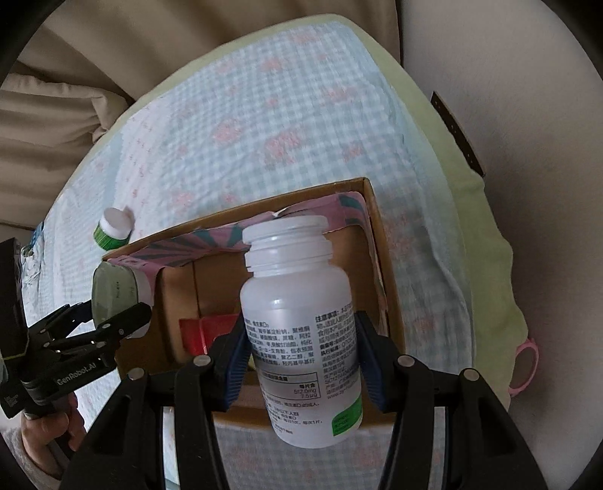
Input: Report the depth value at the white bottle. Use cm. Return JSON.
Output: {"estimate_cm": 8}
Input: Please work out how wide the white bottle is. Use cm. Return JSON.
Output: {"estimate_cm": 5}
